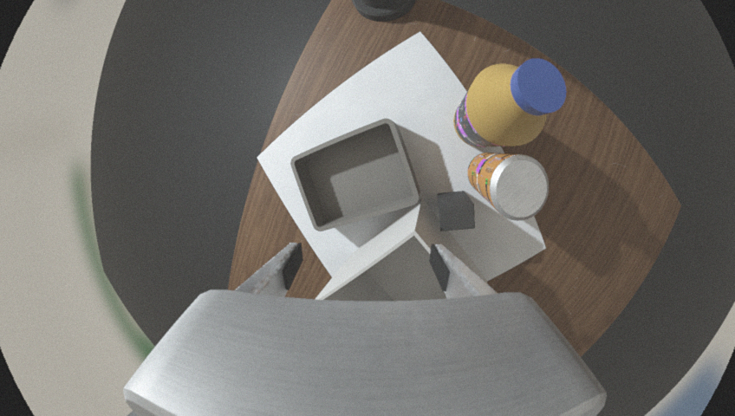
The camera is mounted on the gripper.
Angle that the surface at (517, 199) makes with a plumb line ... 90 deg
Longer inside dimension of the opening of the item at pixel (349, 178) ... 5.3 inches
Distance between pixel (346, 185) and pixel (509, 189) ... 8.6 inches
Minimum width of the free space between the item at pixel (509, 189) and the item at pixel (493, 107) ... 0.3 inches
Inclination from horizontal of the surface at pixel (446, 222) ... 0 deg
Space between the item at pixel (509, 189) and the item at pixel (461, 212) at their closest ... 0.5 inches
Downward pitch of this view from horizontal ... 70 deg
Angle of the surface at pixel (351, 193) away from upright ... 90 deg
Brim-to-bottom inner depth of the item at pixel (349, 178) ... 1.3 inches
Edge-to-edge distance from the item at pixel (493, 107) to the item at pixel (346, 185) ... 2.7 inches
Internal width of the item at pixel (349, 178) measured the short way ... 3.8 inches
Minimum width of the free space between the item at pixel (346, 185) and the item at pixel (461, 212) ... 0.9 inches
